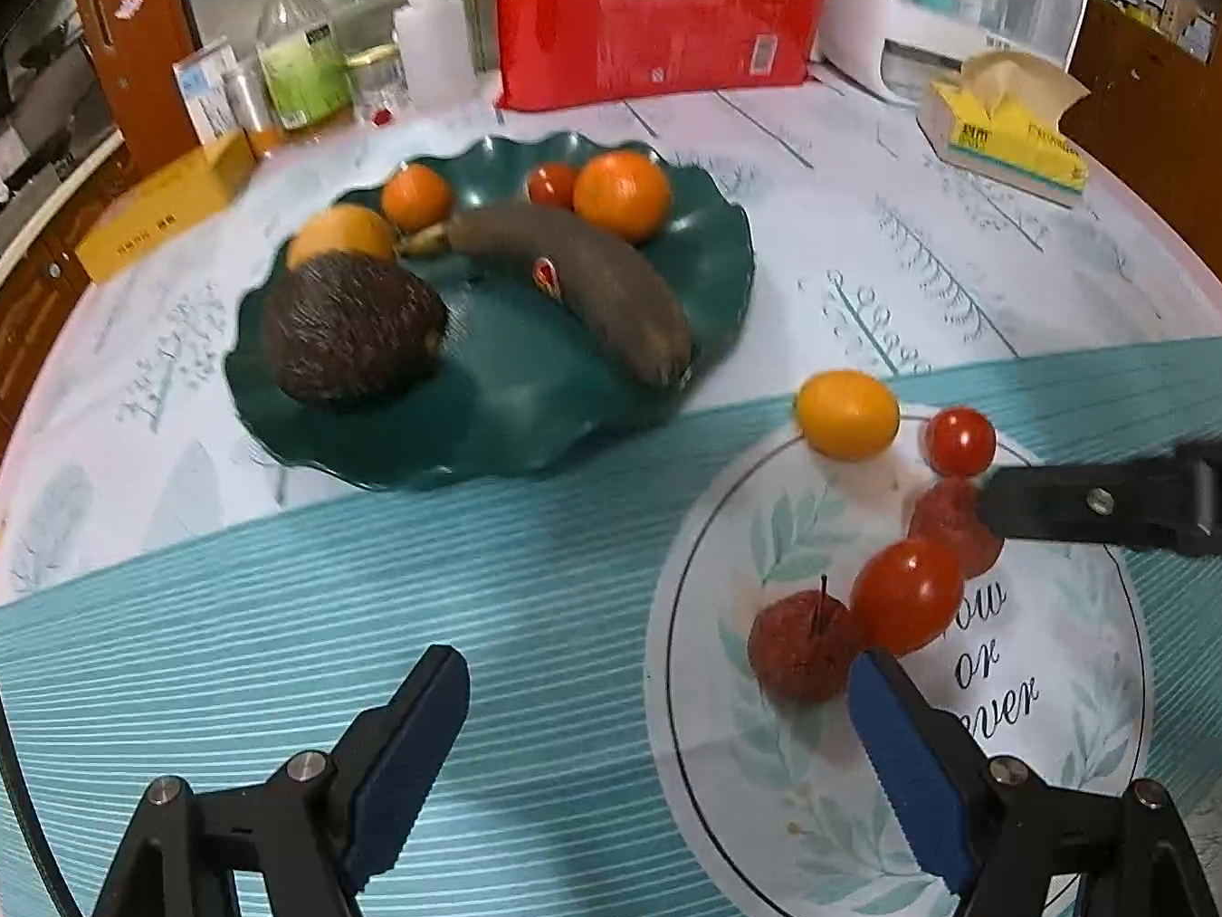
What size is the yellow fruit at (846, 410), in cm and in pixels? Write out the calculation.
True size ≈ 3.1 cm
Edge pixels: (846, 369), (846, 462)
Size in pixels = 462 - 369 = 93 px
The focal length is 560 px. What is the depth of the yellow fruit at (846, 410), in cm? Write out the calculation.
Depth = focal length × true size / size in pixels = 560 × 3.1 / 93 = 18.7 cm
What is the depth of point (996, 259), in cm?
26.5
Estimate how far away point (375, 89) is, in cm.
35.0
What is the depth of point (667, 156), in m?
0.303
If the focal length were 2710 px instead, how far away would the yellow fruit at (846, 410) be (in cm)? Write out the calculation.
Depth = focal length × true size / size in pixels = 2710 × 3.1 / 93 = 90.3 cm
